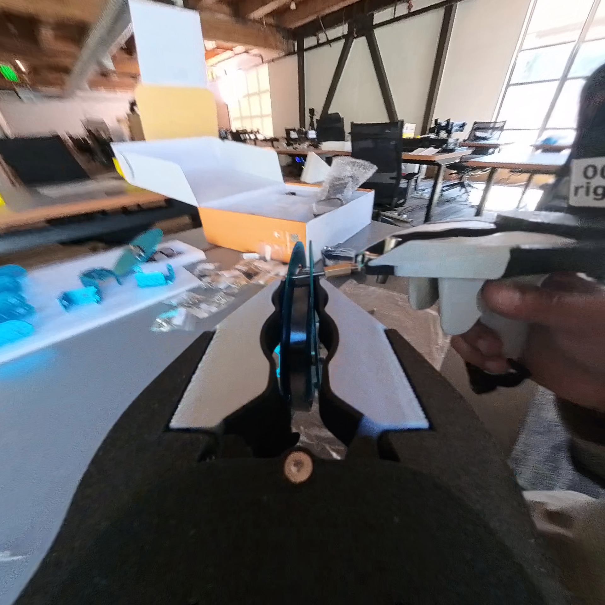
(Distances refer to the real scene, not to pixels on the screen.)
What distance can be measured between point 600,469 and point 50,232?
1565 mm

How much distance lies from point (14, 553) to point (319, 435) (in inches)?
8.39

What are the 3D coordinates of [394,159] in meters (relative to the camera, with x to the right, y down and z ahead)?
(0.742, -1.152, 2.042)

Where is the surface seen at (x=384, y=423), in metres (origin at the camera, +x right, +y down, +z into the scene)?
(0.021, 0.030, 0.064)

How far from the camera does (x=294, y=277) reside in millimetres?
133

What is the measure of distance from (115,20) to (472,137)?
5.93 metres

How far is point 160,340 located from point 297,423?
0.21m

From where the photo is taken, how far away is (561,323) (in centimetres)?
13.8

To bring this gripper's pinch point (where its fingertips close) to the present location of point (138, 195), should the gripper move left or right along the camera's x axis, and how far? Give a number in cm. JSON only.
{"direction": "left", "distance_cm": 69.4}

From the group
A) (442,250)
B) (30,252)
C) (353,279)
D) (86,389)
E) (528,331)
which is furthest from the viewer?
(30,252)

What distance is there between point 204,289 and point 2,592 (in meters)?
0.34

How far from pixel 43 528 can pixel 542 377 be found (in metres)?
0.36

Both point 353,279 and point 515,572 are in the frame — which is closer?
point 515,572

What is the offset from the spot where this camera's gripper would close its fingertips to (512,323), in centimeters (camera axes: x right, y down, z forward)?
(13.8, 2.8, 1.5)

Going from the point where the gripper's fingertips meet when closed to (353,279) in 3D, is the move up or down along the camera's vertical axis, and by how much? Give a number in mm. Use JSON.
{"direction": "up", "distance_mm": 26}

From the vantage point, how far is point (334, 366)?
0.260ft

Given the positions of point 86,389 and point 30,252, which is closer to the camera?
point 86,389

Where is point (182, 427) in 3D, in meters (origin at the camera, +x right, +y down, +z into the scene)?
(-0.030, 0.031, 0.063)

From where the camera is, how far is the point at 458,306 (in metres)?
0.15

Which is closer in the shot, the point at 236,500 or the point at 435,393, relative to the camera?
the point at 236,500

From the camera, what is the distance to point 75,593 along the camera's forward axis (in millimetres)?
37

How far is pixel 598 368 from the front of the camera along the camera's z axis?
14.6 centimetres

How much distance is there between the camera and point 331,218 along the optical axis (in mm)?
506

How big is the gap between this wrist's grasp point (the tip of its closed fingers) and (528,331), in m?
0.15

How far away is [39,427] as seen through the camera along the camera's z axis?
23.5cm

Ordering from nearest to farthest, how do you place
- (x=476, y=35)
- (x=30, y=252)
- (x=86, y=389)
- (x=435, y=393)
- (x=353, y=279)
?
(x=435, y=393) → (x=86, y=389) → (x=353, y=279) → (x=30, y=252) → (x=476, y=35)

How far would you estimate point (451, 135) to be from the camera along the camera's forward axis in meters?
3.61
